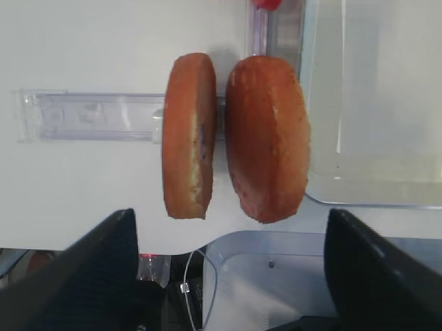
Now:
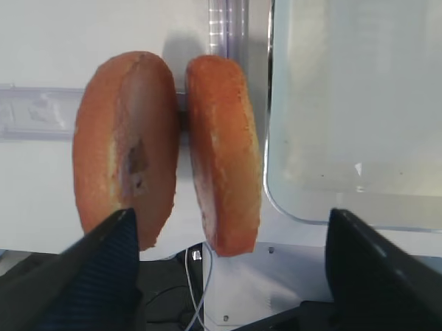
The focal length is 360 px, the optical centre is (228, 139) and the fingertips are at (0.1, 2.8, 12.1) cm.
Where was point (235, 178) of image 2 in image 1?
[292, 142]
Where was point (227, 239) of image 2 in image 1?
[281, 196]
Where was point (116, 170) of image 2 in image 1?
[197, 137]
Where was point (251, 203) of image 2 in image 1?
[303, 163]
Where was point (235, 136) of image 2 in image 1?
[291, 110]
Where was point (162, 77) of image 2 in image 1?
[211, 77]
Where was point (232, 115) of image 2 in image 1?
[288, 93]
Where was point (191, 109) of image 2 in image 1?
[237, 101]
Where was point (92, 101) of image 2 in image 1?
[178, 82]
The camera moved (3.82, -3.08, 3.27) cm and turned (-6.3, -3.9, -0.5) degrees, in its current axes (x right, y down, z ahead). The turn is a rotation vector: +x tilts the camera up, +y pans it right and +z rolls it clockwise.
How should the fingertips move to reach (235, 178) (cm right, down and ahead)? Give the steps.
Same point in image 1: (292, 142)
Lens distortion: small
Without the rotation = (292, 142) rotated by (6.3, 3.9, 0.5) degrees = (318, 103)
Disparity in x = 318 - 235 = 83 px
Pixels from centre = 318 - 228 = 90 px
Depth = (focal length * move right - pixels from centre * move ahead) / disparity = (360 * 3.82 - 90 * 3.27) / 83 = (1375.2 - 294.3) / 83 = 1080.9 / 83 = 13.0 cm
Right of the camera = (x - centre x) * depth / focal length = (235 - 228) * 13.0 / 360 = 0.3 cm
Down from the camera = (y - centre y) * depth / focal length = (178 - 139) * 13.0 / 360 = 1.4 cm
Offset = (right, down, depth) - fingertips = (0.3, 1.4, 13.0) - (0.1, 2.8, 12.1) = (0.2, -1.4, 0.9) cm
Would the fingertips close on that exact spot? maybe
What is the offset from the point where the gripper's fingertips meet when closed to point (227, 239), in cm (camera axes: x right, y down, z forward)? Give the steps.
Same point in image 1: (281, 196)
Lens distortion: small
Without the rotation = (281, 196) rotated by (6.3, 3.9, 0.5) degrees = (305, 157)
Disparity in y = 157 - 239 = -82 px
Pixels from centre = 157 - 139 = 18 px
Depth = (focal length * move down - pixels from centre * move ahead) / disparity = (360 * (-3.08) - 18 * 3.27) / (-82) = (-1108.8 - 58.86) / (-82) = -1167.66 / (-82) = 14.2 cm
Right of the camera = (x - centre x) * depth / focal length = (227 - 228) * 14.2 / 360 = 0.0 cm
Down from the camera = (y - centre y) * depth / focal length = (239 - 139) * 14.2 / 360 = 3.9 cm
Offset = (right, down, depth) - fingertips = (0.0, 3.9, 14.2) - (0.1, 2.8, 12.1) = (-0.1, 1.1, 2.1) cm
Would the fingertips close on that exact spot? no
